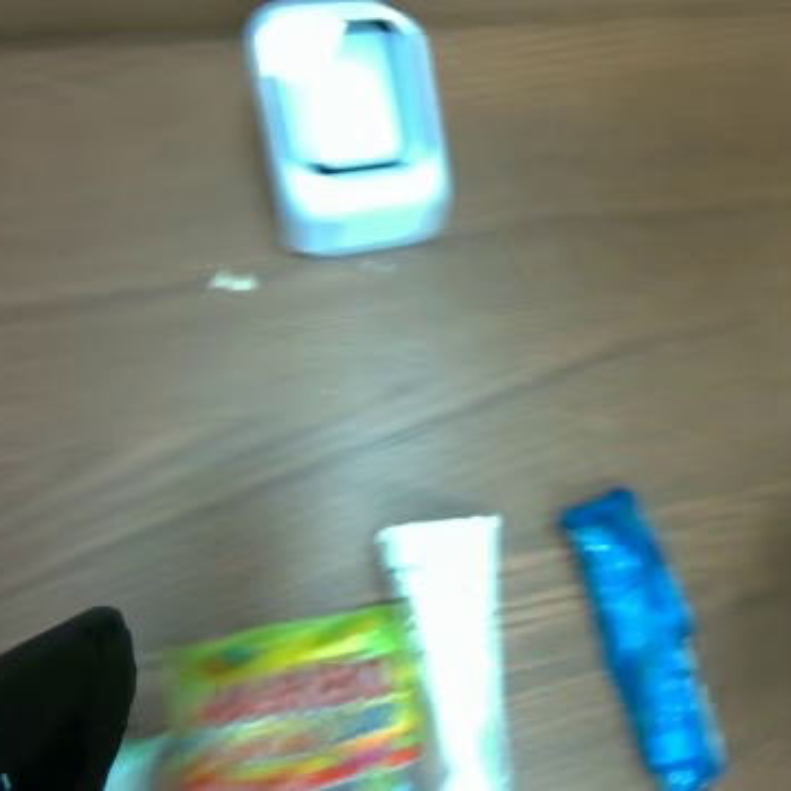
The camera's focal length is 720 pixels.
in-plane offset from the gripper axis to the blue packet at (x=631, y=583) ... right by 8 centimeters; down by 23 centimeters
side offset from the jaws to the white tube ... left by 3 centimeters
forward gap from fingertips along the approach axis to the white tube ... 26 centimeters
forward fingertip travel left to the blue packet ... 28 centimeters
